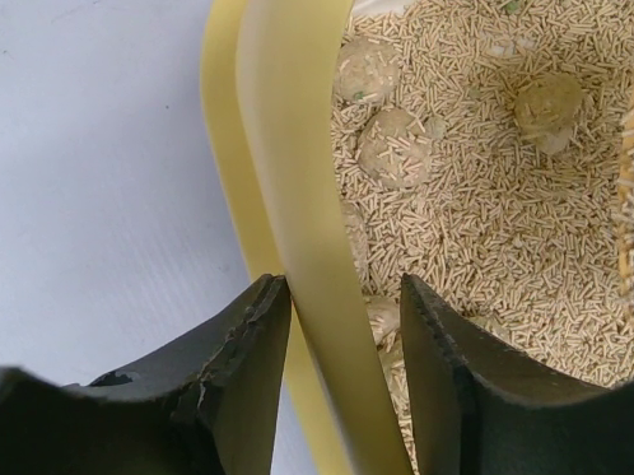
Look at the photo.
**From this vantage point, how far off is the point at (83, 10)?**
approx. 227 mm

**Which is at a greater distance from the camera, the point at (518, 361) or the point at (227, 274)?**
the point at (227, 274)

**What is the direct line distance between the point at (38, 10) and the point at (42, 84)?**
approx. 32 mm

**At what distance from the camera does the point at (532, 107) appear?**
approx. 224 mm

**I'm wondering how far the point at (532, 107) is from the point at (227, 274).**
approx. 165 mm

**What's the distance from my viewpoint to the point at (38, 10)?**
approx. 227 mm

